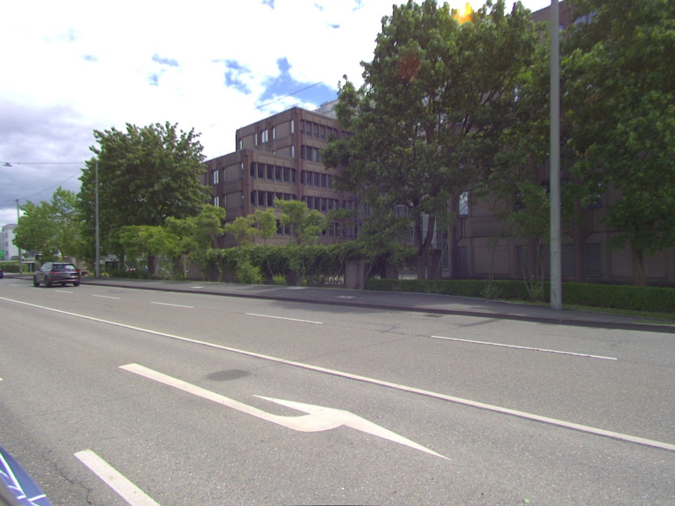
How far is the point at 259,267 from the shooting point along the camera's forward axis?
25857 mm

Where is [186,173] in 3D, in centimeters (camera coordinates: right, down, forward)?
(-1408, -722, 3931)

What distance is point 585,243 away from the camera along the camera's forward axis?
74.4ft

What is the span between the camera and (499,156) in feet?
48.8

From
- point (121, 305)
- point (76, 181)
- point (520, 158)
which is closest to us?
point (520, 158)

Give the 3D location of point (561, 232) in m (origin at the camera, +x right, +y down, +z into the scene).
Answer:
(6.67, -0.60, 12.54)

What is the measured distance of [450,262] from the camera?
92.3 feet

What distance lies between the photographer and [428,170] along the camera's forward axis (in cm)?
1487

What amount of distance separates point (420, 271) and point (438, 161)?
34.4 ft

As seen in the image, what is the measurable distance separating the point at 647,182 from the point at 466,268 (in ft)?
53.0

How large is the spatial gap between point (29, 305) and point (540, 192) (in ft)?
63.7

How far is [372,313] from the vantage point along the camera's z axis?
12.4 meters

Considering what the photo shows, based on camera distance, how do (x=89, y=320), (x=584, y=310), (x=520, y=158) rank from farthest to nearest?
(x=520, y=158) → (x=584, y=310) → (x=89, y=320)

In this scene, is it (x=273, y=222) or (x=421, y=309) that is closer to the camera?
(x=421, y=309)

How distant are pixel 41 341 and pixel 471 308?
1034cm

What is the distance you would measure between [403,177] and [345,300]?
500 cm

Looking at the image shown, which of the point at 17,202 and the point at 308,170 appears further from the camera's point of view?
the point at 17,202

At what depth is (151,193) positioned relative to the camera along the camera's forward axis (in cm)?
3599

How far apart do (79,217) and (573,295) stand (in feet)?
156

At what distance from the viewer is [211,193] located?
4124 cm

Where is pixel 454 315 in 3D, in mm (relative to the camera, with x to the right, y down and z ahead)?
(3147, 1640, 11337)

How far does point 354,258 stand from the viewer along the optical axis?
2126 cm

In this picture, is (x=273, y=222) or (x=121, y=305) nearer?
(x=121, y=305)
